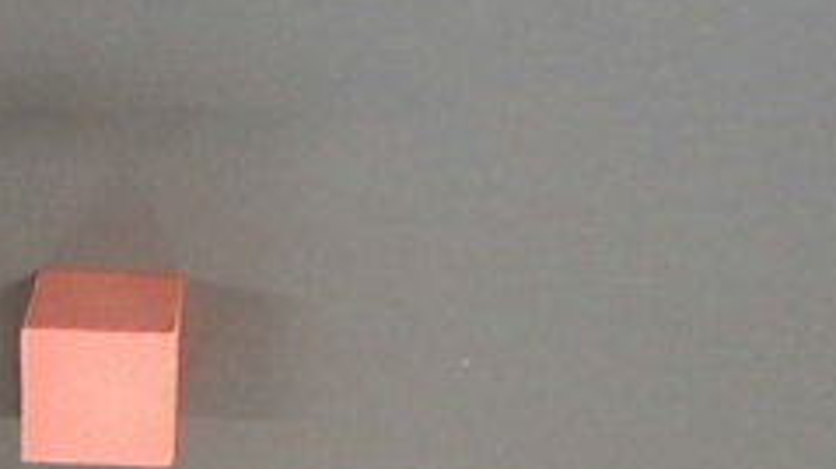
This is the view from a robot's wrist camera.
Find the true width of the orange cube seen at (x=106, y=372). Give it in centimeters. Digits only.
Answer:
6.4
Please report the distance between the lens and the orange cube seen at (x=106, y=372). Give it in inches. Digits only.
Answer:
21.3
